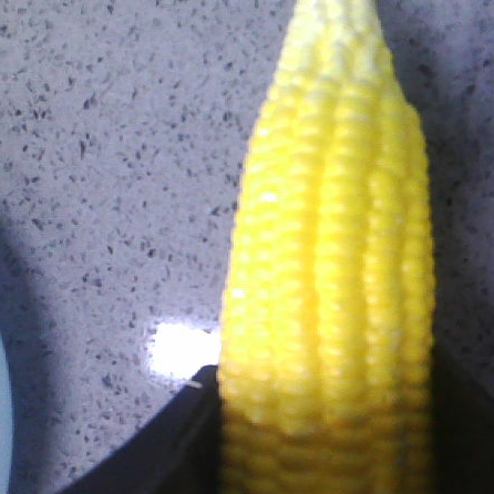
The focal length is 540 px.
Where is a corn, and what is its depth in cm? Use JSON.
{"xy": [329, 296], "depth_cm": 9.4}
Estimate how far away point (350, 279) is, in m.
0.095
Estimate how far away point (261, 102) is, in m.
0.152
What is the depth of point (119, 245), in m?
0.160
